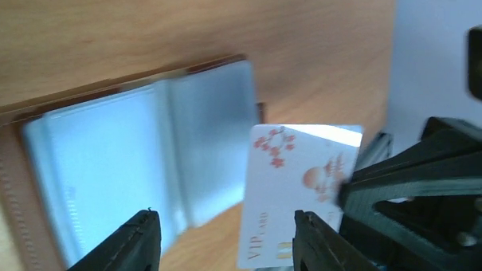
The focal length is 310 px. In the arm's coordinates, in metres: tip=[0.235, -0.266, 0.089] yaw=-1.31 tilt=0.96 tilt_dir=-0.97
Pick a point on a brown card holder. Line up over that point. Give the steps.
Brown card holder: pixel (2, 151)
Where the gripper would land: (99, 175)
Offset right in the picture ≈ -0.032 m
Offset up in the picture ≈ 0.016 m
Picture right, in the arm's axes = (cos(yaw), sin(yaw)) = (cos(-1.31), sin(-1.31)) = (0.258, -0.966)
Picture up, in the arm's axes = (-sin(yaw), cos(yaw)) = (0.966, 0.258)
Move = offset right × picture right + offset up × picture up = -0.032 × (0.258, -0.966) + 0.016 × (0.966, 0.258) = (0.007, 0.035) m
Goal = tip + move = (0.235, -0.266) + (0.007, 0.035) = (0.242, -0.231) m
Distance to move = √(0.007² + 0.035²) = 0.036 m
Lined up to begin with (within 0.02 m)? 0.036 ≥ 0.02, so no
